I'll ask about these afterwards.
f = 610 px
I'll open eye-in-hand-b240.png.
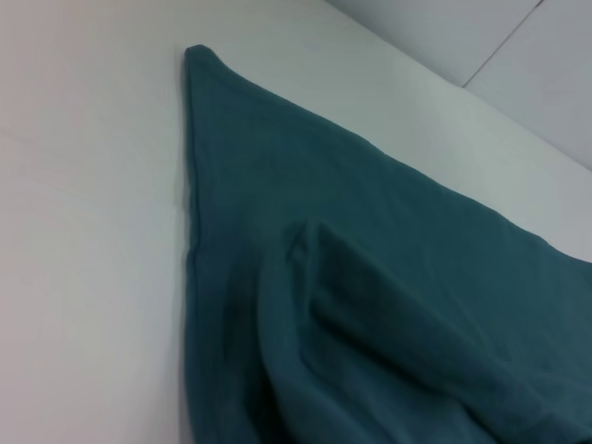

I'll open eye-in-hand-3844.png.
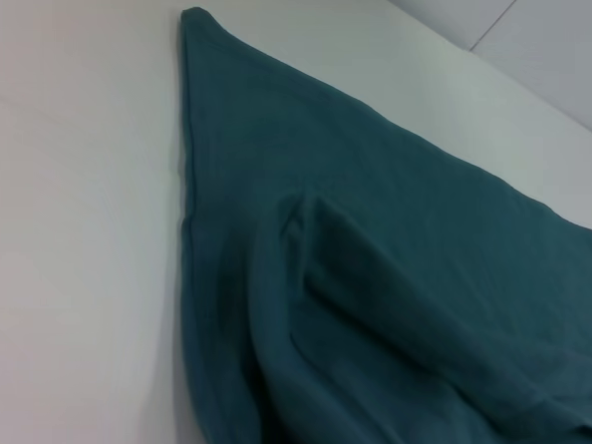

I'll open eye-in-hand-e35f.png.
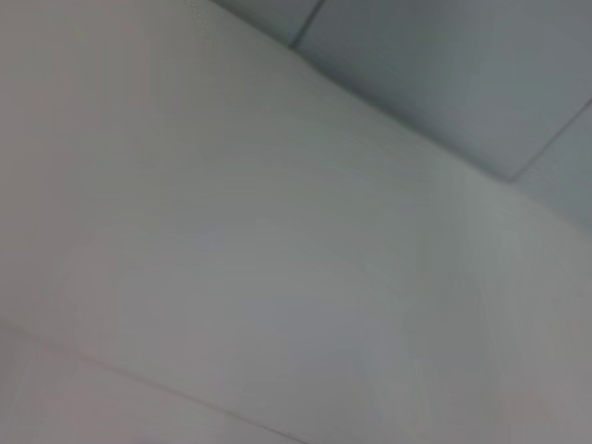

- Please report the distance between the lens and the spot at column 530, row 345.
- 63.9 centimeters
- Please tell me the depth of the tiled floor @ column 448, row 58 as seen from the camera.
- 80.7 centimeters
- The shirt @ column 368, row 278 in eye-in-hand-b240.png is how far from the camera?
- 35.3 centimeters
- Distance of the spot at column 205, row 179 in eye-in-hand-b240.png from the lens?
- 36.8 centimeters
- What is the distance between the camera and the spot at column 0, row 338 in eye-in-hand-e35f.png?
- 28.9 centimeters
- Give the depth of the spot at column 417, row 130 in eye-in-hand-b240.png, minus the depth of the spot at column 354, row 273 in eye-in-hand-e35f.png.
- 15.9 centimeters
